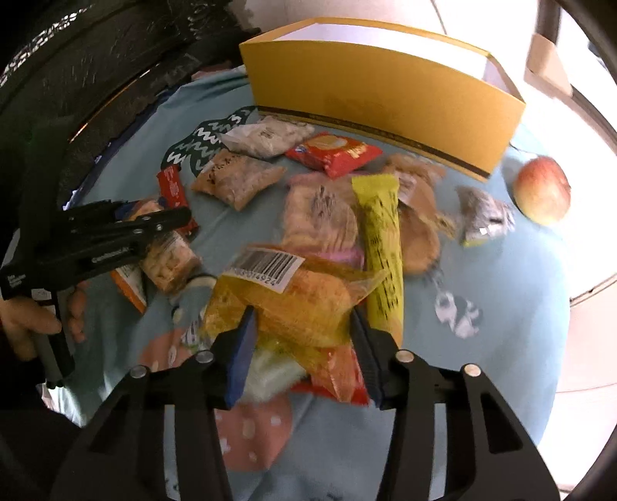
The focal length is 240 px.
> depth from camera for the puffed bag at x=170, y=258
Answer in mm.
180 mm.
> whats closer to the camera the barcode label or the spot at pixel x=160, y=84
The barcode label.
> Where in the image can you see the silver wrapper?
x=486, y=216
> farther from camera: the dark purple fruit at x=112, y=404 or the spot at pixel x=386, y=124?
Can't see any dark purple fruit.
